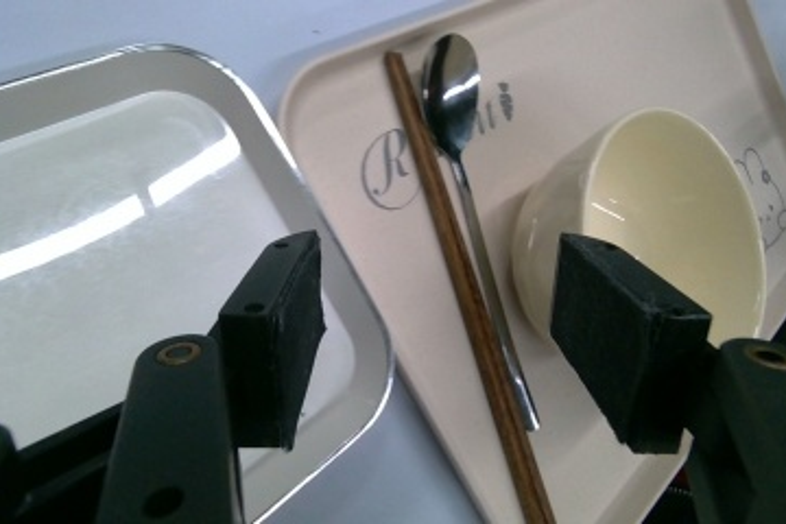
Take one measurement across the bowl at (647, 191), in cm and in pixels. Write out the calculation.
Actual size ≈ 11.3 cm
Edge pixels: (519, 221), (759, 227)
Size in the image = sqrt((759 - 519)^2 + (227 - 221)^2) = 240 px
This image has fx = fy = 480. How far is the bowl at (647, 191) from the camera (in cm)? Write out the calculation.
Distance = focal length * actual size / size in the image = 480 * 11.3 / 240 = 22.6 cm
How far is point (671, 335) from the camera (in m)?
0.07
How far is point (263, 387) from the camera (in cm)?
7.6
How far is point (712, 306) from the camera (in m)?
0.23
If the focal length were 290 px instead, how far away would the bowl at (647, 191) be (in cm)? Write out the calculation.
Distance = focal length * actual size / size in the image = 290 * 11.3 / 240 = 13.7 cm
